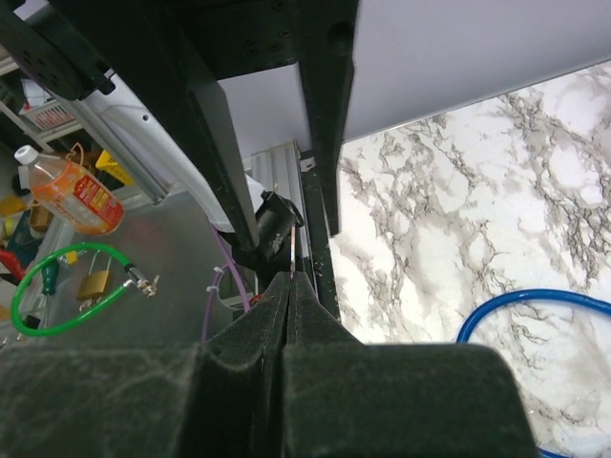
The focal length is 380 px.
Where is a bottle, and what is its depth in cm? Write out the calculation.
Pixel: (64, 188)
Edge pixels: (50, 210), (82, 168)
Span in pixels = √((82 − 50)² + (210 − 168)²) = 53 px
True span ≈ 9.5 cm
Distance from the camera = focal length × true span / span in pixels = 380 × 9.5 / 53 = 68.1 cm
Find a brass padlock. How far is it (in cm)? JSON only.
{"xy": [96, 283], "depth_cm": 65.3}
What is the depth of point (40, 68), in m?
0.304
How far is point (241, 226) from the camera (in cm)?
15.3
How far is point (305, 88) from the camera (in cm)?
11.7
